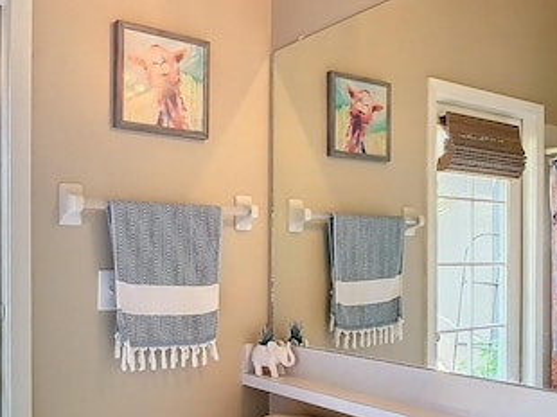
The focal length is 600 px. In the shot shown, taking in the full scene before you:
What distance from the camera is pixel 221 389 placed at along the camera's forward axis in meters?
2.02

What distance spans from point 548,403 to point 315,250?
920 millimetres

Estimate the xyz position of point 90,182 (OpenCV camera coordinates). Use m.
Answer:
(-0.57, -0.08, 1.78)

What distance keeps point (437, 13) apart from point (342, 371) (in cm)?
110

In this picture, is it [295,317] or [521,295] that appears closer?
[521,295]

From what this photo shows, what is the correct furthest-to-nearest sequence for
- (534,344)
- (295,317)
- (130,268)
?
(295,317)
(130,268)
(534,344)

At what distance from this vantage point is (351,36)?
205cm

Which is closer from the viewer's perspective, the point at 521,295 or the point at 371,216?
the point at 521,295

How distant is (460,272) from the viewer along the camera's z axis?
1714 mm

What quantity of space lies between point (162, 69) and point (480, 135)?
99 cm

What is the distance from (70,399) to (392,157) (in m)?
1.24

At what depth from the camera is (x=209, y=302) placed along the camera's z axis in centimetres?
194

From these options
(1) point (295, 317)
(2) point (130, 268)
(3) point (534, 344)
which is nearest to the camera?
(3) point (534, 344)

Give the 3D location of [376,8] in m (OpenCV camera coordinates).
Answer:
(0.29, -0.61, 1.96)

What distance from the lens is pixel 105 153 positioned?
71.6 inches

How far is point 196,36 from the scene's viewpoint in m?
2.07

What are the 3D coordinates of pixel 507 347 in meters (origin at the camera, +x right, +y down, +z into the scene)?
(0.57, 0.36, 1.54)

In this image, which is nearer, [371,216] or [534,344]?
[534,344]

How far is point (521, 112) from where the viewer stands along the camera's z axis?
1596 millimetres

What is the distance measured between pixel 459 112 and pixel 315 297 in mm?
770

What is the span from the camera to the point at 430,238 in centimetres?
179

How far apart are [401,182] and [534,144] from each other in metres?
0.42

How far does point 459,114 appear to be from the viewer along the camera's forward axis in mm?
1745
